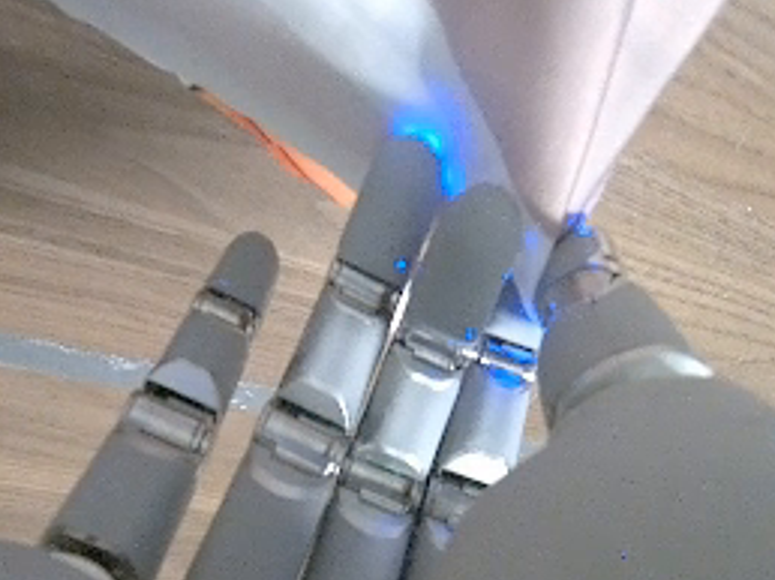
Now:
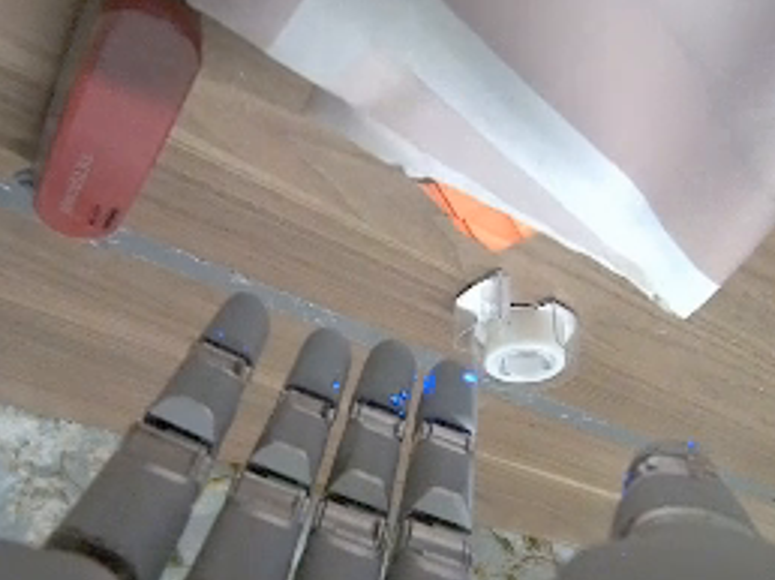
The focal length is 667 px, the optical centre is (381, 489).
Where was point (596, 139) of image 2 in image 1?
out of view
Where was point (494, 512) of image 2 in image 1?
out of view
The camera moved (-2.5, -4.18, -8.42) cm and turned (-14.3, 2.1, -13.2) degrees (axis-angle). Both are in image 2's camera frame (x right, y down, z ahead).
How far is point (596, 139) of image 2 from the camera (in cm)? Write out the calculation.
Same point in image 1: out of view, so can't triangulate
Estimated depth ≈ 18.0 cm
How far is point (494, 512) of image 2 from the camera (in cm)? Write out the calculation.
Same point in image 1: out of view, so can't triangulate
Estimated depth ≈ 71.1 cm
